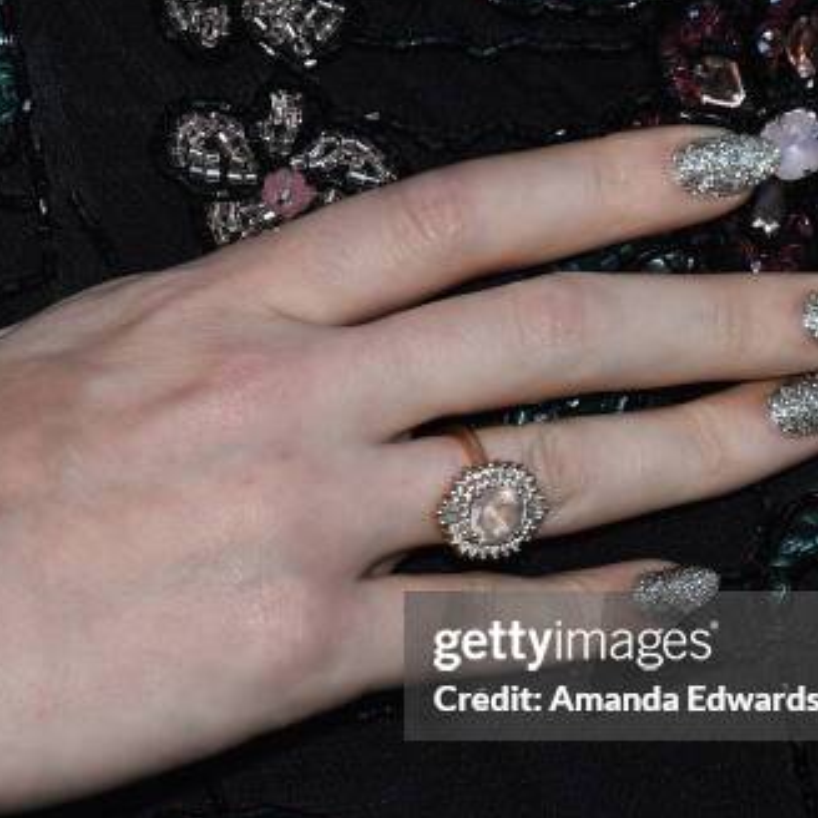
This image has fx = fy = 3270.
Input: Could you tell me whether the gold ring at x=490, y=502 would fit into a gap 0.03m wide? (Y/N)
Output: Y
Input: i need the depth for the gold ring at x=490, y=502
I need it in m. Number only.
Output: 0.534
